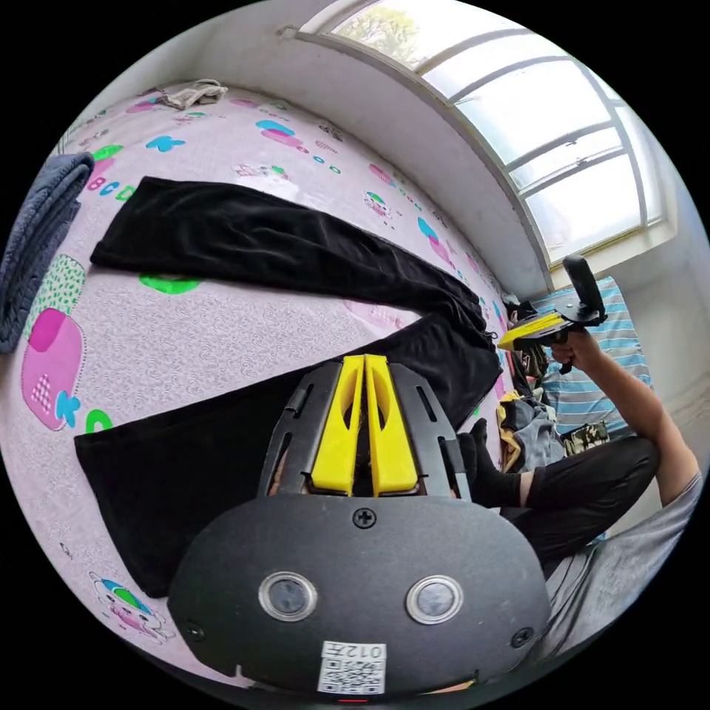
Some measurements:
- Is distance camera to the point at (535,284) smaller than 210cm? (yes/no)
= Yes.
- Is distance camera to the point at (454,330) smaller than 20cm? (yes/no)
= No.
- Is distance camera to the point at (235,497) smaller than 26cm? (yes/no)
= Yes.
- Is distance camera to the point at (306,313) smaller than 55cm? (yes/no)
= Yes.
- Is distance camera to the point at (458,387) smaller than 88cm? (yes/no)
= Yes.
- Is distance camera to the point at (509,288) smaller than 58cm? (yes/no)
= No.
